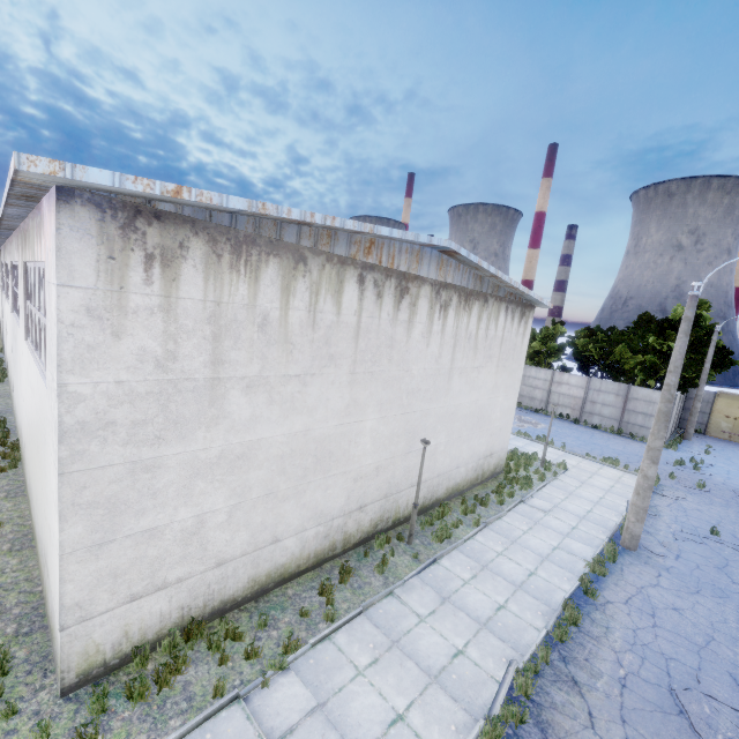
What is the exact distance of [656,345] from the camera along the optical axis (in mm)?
28781

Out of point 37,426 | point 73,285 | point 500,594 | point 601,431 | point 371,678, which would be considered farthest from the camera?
point 601,431

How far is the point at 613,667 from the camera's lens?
795 centimetres

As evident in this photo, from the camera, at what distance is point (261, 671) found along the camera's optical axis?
22.7 ft

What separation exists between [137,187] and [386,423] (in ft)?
25.7

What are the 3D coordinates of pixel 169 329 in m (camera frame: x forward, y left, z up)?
(6.11, 3.31, 0.66)

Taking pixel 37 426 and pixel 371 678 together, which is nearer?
pixel 371 678

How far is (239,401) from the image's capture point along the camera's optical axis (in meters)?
7.27

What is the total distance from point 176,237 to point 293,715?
26.7 feet

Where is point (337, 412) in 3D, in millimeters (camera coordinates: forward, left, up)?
(9203, 791, -1078)

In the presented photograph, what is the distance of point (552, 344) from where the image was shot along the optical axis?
3325 cm

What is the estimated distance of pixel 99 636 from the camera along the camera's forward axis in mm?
6309

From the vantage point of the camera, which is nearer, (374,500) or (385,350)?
(385,350)

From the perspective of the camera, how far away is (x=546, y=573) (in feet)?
35.4

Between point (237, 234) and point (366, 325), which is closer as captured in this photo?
point (237, 234)

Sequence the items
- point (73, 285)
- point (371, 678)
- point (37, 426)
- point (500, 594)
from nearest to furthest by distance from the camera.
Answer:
point (73, 285), point (371, 678), point (37, 426), point (500, 594)

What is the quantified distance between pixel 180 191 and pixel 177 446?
13.8ft

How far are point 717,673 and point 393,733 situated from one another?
7549 mm

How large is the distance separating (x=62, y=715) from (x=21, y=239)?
1083cm

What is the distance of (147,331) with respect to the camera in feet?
19.3

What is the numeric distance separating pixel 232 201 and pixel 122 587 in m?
6.80

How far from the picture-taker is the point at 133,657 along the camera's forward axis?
6.73 metres

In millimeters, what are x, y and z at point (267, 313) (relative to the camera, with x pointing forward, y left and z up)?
(7305, 2020, 1107)
